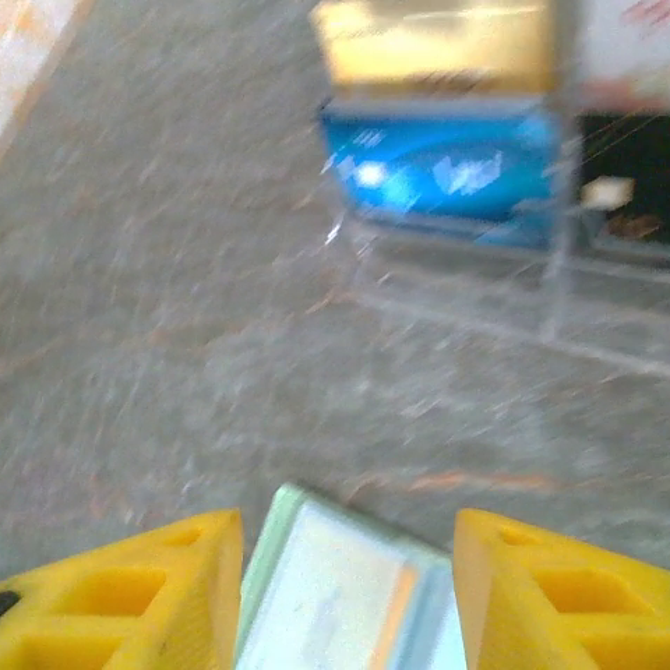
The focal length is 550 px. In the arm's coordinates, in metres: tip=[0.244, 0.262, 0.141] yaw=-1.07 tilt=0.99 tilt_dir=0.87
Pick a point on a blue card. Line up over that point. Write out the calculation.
Blue card: pixel (440, 159)
Going straight down, the gripper lands at: (520, 562)
Gap right in the image ~ 0.004 m
Gap up in the image ~ 0.134 m
Image right, in the arm's axes = (cos(yaw), sin(yaw)) = (cos(-1.07), sin(-1.07)) = (0.480, -0.877)
Image up, in the arm's axes = (-sin(yaw), cos(yaw)) = (0.877, 0.480)
Move = gap right * image right + gap up * image up = 0.004 * (0.480, -0.877) + 0.134 * (0.877, 0.480) = (0.119, 0.061) m
Target = tip + move = (0.244, 0.262) + (0.119, 0.061) = (0.363, 0.323) m
Distance to move = sqrt(0.119**2 + 0.061**2) = 0.134 m
Already lined up (within 0.02 m)? 0.134 >= 0.02, so no
